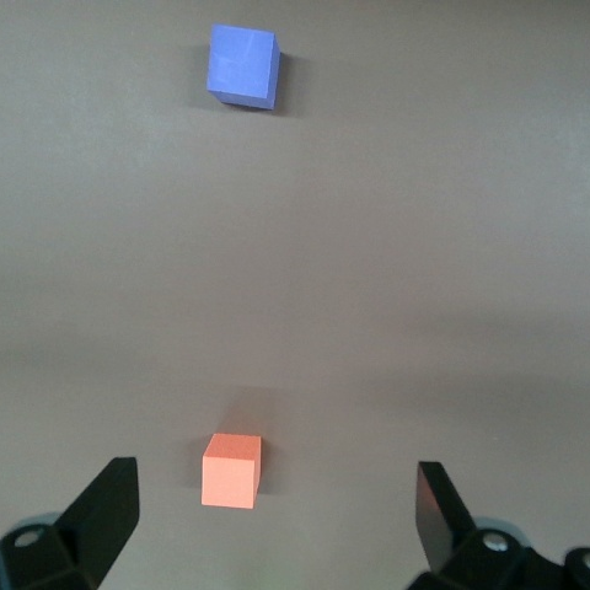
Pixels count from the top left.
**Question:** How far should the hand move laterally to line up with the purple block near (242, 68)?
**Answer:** left by 53 millimeters

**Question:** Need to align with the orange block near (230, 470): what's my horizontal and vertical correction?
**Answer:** left by 80 millimeters / down by 182 millimeters

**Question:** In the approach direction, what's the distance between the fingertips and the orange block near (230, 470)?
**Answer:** roughly 363 millimeters

